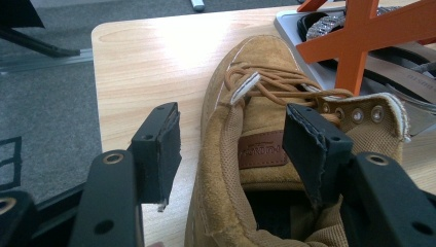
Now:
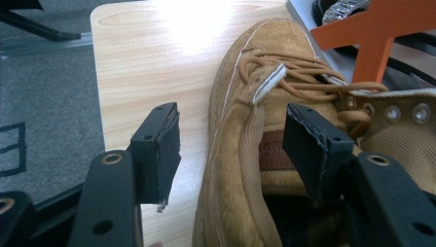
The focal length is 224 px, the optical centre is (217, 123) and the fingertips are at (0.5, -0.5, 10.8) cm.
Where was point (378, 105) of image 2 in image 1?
[347, 109]
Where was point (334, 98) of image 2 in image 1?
[312, 104]
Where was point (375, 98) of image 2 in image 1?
[343, 102]
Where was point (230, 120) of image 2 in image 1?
[213, 119]
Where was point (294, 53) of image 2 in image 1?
[277, 65]
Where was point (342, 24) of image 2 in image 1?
[323, 39]
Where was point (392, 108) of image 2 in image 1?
[357, 111]
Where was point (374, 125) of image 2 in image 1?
[344, 126]
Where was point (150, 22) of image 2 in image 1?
[148, 38]
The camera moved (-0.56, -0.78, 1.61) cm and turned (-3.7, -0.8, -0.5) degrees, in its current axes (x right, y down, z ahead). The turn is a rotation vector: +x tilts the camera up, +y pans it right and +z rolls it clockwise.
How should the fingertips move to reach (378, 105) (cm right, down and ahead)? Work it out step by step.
In image 1: (347, 109)
Lens distortion: small
Corrected for the turn = (347, 109) rotated by (3.7, 0.8, 0.5) degrees = (352, 95)
Shift in x = 352 − 378 = -26 px
Pixels from centre = 352 − 217 = 135 px
Depth = (focal length × move right − pixels from centre × move ahead) / shift = (224 × (-0.56) − 135 × 1.61) / (-26) = (-125.44 − 217.35) / (-26) = -342.79 / (-26) = 13.2 cm
Right of the camera = (x − centre x) × depth / focal length = (378 − 217) × 13.2 / 224 = 9.5 cm
Down from the camera = (y − centre y) × depth / focal length = (105 − 123) × 13.2 / 224 = -1.1 cm
Offset = (right, down, depth) − fingertips = (9.5, -1.1, 13.2) − (0.5, -0.5, 10.8) = (9.0, -0.6, 2.4) cm
Is that point where the fingertips would close? no
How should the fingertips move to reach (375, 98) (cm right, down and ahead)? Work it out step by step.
In image 1: (343, 102)
Lens distortion: small
Corrected for the turn = (343, 102) rotated by (3.7, 0.8, 0.5) degrees = (348, 88)
Shift in x = 348 − 375 = -27 px
Pixels from centre = 348 − 217 = 131 px
Depth = (focal length × move right − pixels from centre × move ahead) / shift = (224 × (-0.56) − 131 × 1.61) / (-27) = (-125.44 − 210.91) / (-27) = -336.35 / (-27) = 12.5 cm
Right of the camera = (x − centre x) × depth / focal length = (375 − 217) × 12.5 / 224 = 8.8 cm
Down from the camera = (y − centre y) × depth / focal length = (98 − 123) × 12.5 / 224 = -1.4 cm
Offset = (right, down, depth) − fingertips = (8.8, -1.4, 12.5) − (0.5, -0.5, 10.8) = (8.3, -0.9, 1.7) cm
Is that point where the fingertips would close? no
